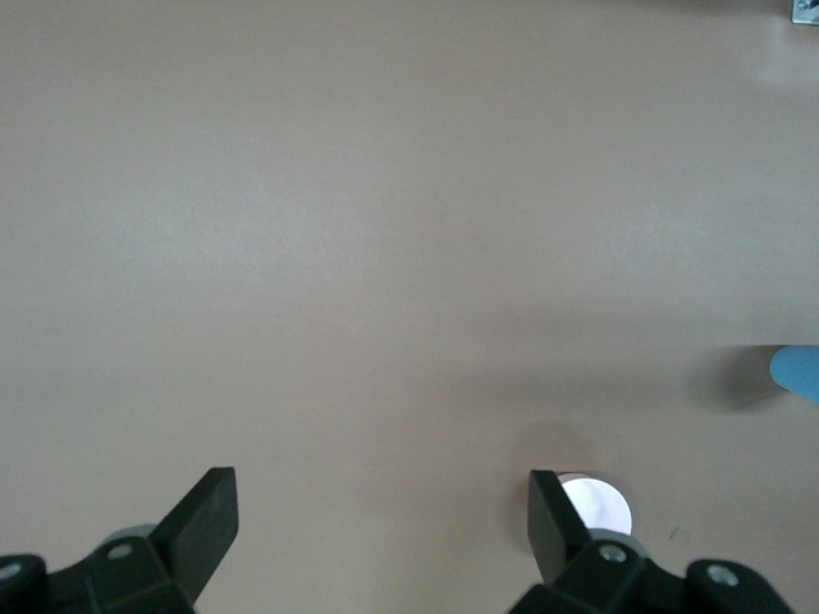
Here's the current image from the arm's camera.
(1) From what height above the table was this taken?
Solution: roughly 618 mm
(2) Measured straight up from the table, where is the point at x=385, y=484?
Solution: roughly 0 mm
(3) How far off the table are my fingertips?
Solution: roughly 460 mm
